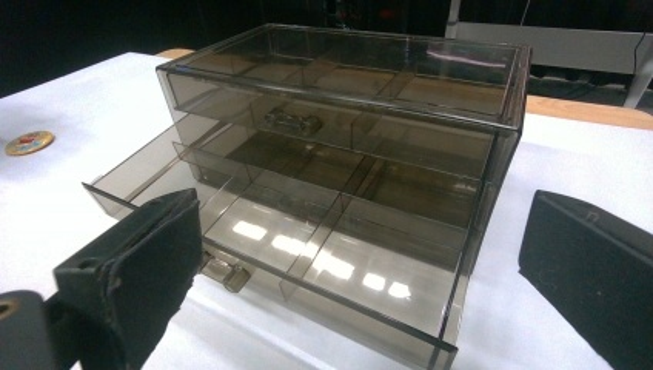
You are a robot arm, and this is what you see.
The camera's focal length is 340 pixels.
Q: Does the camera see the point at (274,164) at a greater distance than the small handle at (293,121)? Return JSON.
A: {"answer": true}
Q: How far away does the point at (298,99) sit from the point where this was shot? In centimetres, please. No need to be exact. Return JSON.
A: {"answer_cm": 19}
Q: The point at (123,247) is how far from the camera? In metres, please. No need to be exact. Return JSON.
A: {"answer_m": 0.06}
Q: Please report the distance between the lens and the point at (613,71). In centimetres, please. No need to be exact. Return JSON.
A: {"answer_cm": 144}
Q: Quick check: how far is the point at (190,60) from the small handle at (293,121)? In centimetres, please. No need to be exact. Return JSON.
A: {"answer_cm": 11}
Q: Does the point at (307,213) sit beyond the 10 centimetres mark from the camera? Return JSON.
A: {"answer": true}
